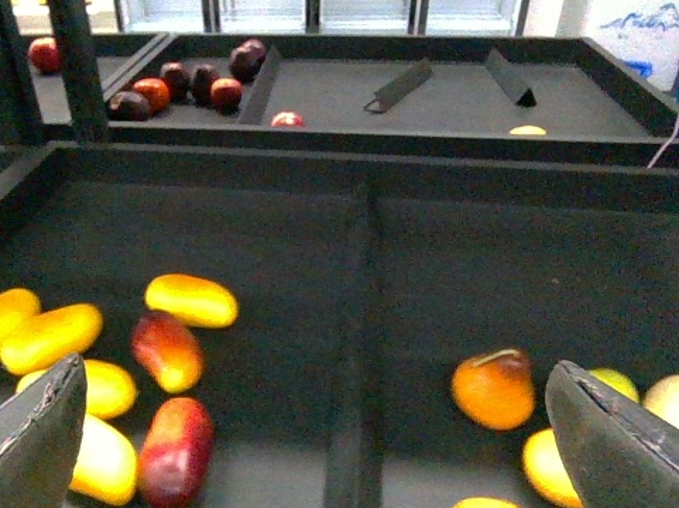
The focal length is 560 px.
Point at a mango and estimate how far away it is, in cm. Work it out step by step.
Location: (45, 337)
Opposite edges: (2, 359), (103, 314)
Size in the image = sqrt((103 - 2)**2 + (359 - 314)**2) = 111 px
Actual size ~ 12.1 cm
Distance from the camera = focal length * actual size / size in the image = 560 * 12.1 / 111 = 61.0 cm
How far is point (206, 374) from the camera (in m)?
0.629
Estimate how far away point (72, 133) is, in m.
1.082
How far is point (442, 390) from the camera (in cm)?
60.5
